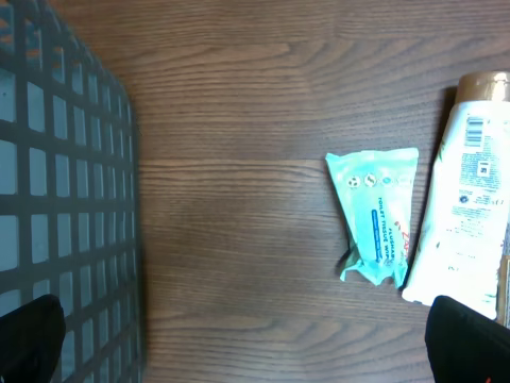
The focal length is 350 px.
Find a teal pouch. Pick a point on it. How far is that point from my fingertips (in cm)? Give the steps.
Where the fingertips would meet: at (236, 315), depth ≈ 9.5 cm
Teal pouch: at (371, 175), depth ≈ 31.5 cm
Forward = object depth - fingertip depth = 31.5 - 9.5 = 22.0 cm
Right of the fingertips ≈ 12.2 cm
Down from the fingertips ≈ -5.0 cm
Distance = √(forward² + right² + down²) = √(22.0² + 12.2² + (-5.0)²) = 25.6 cm
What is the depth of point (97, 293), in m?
0.26
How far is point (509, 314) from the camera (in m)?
0.29
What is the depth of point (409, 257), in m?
0.33
